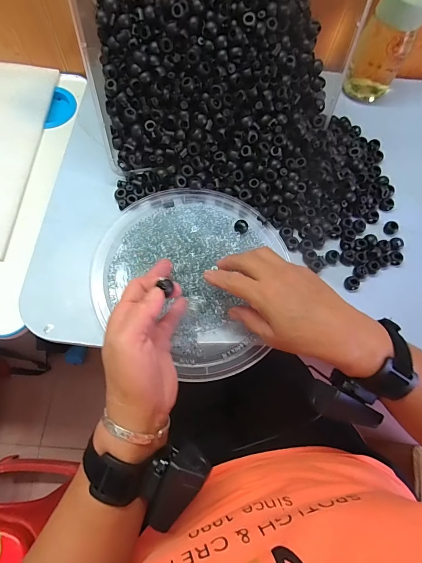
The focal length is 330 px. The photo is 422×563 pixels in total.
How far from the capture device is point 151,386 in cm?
26.1

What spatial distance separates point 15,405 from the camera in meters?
1.00

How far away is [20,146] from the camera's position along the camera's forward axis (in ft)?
1.74

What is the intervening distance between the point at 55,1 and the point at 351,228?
1.920 ft

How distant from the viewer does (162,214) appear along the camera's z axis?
42.5 cm

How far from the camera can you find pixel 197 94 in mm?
419

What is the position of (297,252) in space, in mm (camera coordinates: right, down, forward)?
(112, -37, 438)

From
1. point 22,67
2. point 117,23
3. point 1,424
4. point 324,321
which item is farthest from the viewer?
point 1,424

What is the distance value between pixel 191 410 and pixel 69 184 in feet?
1.24

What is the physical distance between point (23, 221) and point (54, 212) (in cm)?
10.7

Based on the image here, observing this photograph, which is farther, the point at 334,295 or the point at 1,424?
the point at 1,424

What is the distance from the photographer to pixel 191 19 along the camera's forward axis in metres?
0.40

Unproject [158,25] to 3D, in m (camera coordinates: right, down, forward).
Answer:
(-0.063, -0.309, 0.403)

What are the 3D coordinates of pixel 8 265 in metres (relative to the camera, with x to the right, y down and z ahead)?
(-0.288, -0.022, 0.466)

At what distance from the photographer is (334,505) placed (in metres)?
0.24

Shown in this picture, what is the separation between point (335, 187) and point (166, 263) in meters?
0.26

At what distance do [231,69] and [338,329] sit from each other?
13.14 inches

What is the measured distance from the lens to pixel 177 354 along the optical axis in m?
0.37

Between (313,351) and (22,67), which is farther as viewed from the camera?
(22,67)

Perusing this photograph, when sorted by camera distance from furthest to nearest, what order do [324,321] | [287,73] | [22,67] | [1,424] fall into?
[1,424], [22,67], [287,73], [324,321]

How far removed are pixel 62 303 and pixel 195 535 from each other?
0.875 feet

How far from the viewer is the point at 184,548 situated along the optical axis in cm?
22.9

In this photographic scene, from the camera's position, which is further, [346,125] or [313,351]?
[346,125]
